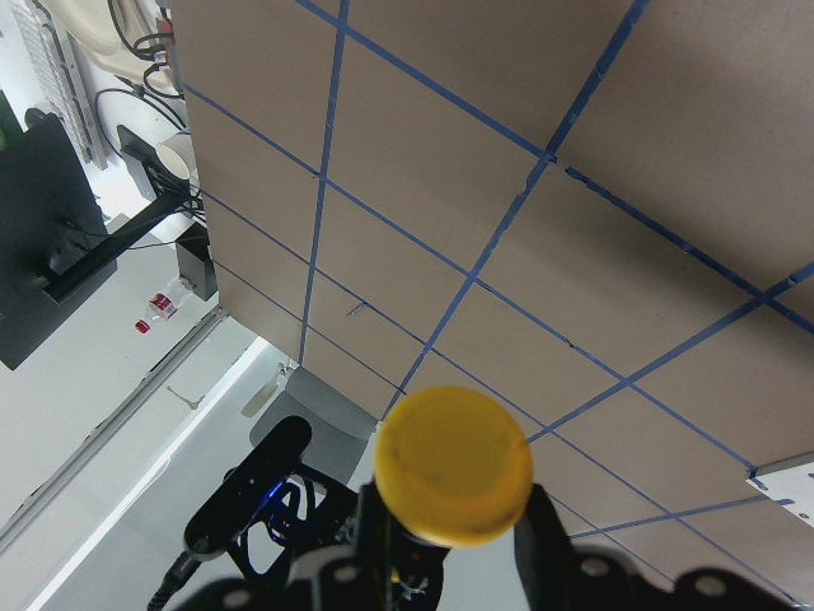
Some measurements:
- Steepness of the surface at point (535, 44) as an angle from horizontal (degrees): 0°
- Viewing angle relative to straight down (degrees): 61°
